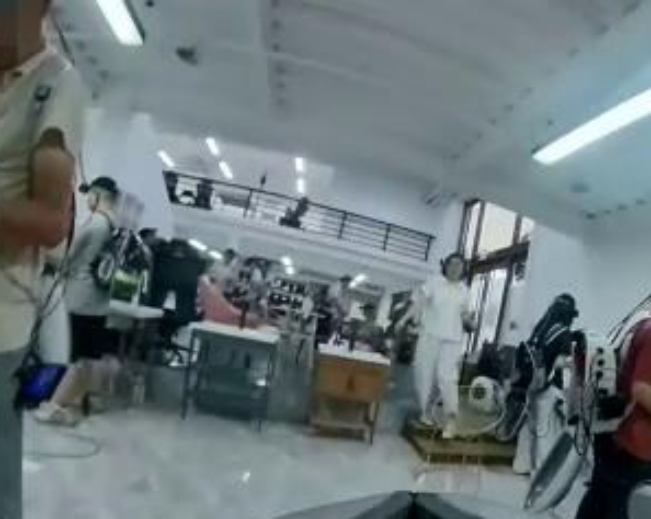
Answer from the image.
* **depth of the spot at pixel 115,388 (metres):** 2.45
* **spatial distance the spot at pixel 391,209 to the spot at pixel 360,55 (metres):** 2.98
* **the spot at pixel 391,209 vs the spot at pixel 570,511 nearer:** spot at pixel 570,511
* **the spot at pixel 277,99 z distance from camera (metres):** 2.88
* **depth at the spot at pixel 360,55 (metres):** 2.17
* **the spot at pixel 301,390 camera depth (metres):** 2.74
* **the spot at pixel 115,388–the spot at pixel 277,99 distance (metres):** 2.68
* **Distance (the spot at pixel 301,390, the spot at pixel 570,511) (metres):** 2.28
